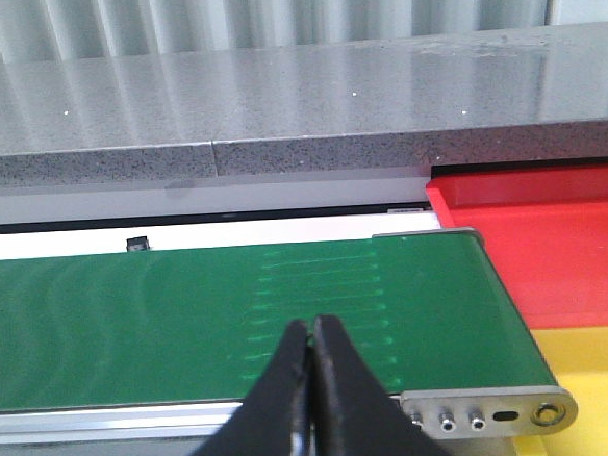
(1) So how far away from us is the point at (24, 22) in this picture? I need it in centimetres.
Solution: 96.5cm
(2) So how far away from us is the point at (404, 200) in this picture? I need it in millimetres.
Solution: 564mm
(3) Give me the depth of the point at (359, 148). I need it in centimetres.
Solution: 51.2cm
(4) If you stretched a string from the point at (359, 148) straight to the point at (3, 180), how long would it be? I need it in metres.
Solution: 0.378m
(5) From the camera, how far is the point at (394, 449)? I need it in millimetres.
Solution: 67mm
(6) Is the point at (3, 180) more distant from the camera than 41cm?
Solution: yes
